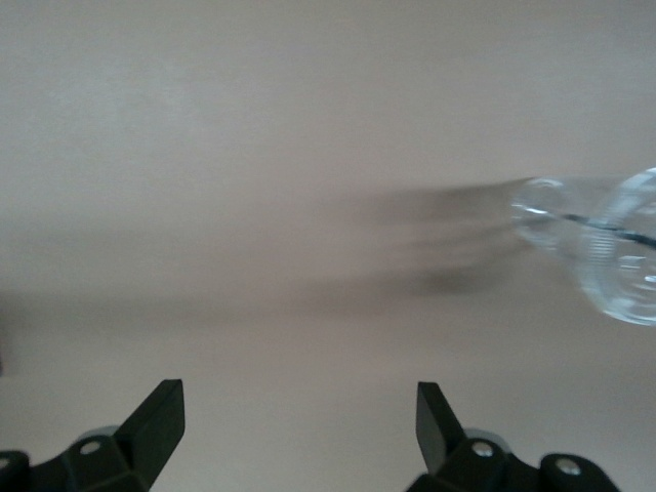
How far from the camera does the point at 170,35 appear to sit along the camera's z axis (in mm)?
322

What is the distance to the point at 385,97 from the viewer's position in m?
0.338

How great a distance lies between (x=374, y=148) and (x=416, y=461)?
0.339m

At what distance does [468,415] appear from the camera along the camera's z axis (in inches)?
16.53

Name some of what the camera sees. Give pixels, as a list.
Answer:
- clear glass (606, 245)

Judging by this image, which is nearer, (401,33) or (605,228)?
(605,228)

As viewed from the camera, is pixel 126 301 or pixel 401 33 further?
pixel 126 301

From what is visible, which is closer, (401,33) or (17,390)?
(401,33)

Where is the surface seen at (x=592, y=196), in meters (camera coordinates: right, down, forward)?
(0.242, -0.047, 0.362)

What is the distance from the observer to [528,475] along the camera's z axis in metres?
0.100

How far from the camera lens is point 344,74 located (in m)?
0.333

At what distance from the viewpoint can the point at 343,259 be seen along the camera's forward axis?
1.225 feet

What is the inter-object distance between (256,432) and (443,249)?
0.892 ft

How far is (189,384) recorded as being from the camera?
1.325ft

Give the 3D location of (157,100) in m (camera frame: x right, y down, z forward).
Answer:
(-0.147, -0.125, 0.335)

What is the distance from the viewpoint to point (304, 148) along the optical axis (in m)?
0.347

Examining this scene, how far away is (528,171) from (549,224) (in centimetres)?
5.6

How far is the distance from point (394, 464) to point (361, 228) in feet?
0.884
